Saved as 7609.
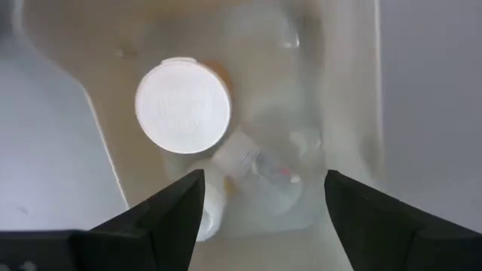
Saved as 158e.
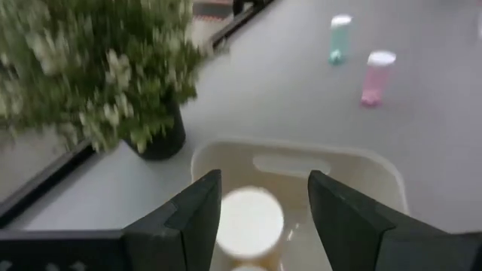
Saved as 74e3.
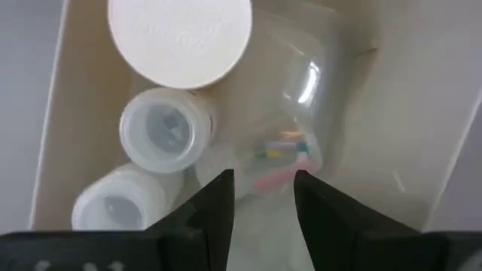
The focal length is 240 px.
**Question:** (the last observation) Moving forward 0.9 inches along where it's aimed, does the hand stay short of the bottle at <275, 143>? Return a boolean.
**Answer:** True

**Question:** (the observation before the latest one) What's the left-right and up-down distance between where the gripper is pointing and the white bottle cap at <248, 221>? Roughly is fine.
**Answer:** 0 inches left and 2 inches down, roughly.

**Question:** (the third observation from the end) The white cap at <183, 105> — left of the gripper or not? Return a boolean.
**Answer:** True

